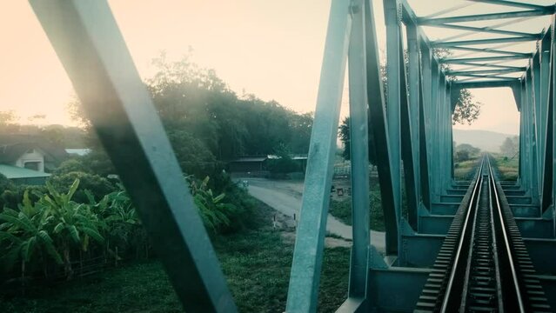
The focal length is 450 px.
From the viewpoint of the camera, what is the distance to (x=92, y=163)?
71.3 feet

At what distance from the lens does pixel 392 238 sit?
6566mm

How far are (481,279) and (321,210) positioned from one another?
4.16 m

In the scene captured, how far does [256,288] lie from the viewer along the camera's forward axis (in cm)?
1080

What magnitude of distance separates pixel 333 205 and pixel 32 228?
19640 mm

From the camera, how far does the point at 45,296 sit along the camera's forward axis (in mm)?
10836

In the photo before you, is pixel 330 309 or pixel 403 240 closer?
pixel 403 240

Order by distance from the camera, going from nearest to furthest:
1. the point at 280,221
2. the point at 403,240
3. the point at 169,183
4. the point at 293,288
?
the point at 169,183, the point at 293,288, the point at 403,240, the point at 280,221

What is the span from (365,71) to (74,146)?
75.3 m

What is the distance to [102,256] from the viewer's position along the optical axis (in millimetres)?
13570

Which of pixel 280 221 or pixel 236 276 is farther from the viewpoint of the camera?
pixel 280 221

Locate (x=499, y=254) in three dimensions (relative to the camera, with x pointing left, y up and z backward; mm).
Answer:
(-3382, -1498, -6941)

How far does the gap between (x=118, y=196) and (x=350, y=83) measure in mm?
12868

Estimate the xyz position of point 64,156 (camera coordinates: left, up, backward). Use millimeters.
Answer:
(22953, -47, -48844)

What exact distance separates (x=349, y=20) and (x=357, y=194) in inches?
67.7

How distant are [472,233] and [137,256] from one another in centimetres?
1071

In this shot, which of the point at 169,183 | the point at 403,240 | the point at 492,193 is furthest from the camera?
the point at 492,193

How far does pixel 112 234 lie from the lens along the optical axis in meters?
14.0

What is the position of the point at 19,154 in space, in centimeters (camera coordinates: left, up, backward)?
(2263, 19, -3972)

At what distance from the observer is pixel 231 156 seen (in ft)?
161

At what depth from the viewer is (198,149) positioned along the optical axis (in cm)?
2472

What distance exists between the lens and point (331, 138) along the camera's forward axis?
2750 mm

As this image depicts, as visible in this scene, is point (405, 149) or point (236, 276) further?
point (236, 276)
